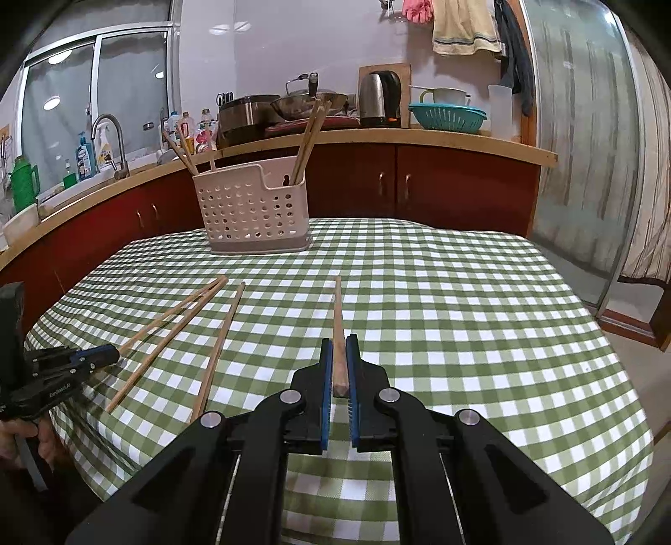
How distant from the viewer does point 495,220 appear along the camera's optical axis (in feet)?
1.765

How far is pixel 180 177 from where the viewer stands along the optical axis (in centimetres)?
77.0

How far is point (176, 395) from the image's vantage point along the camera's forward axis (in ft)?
0.588

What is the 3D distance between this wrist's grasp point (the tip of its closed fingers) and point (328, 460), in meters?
0.080

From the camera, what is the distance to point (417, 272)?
1.075 ft

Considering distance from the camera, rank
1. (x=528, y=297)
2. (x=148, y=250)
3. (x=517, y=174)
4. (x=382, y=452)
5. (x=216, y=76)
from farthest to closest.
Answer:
(x=216, y=76)
(x=148, y=250)
(x=517, y=174)
(x=528, y=297)
(x=382, y=452)

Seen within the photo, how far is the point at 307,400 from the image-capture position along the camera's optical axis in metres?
0.079

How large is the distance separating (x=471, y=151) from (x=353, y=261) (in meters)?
0.417

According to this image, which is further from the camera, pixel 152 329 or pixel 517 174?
pixel 517 174

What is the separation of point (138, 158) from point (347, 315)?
149.0 centimetres

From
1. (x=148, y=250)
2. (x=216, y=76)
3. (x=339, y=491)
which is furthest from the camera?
(x=216, y=76)

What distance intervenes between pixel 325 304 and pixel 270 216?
0.577 ft

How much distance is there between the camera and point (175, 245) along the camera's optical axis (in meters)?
0.489

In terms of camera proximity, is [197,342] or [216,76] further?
[216,76]

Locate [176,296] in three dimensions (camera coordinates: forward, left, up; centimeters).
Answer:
(31.6, 22.8, -1.9)

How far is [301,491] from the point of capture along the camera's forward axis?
11.9 cm

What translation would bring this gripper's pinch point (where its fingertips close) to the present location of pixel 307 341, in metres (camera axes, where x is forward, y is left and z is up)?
(0.108, 0.029, -0.018)

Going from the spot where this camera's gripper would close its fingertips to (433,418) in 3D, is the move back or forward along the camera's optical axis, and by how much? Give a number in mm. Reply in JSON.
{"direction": "back", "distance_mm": 59}

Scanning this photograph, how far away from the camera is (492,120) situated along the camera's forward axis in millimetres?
641

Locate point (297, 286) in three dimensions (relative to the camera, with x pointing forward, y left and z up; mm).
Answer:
(318, 49, -5)

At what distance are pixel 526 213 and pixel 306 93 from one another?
825 mm

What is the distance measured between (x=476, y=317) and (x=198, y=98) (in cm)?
178.8

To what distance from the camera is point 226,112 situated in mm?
891

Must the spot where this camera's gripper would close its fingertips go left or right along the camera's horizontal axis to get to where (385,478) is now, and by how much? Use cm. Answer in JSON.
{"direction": "right", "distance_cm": 2.9}

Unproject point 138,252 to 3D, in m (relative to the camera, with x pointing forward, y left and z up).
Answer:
(0.497, 0.494, 0.075)

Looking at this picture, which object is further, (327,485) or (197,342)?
(197,342)

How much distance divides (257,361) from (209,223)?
0.952 ft
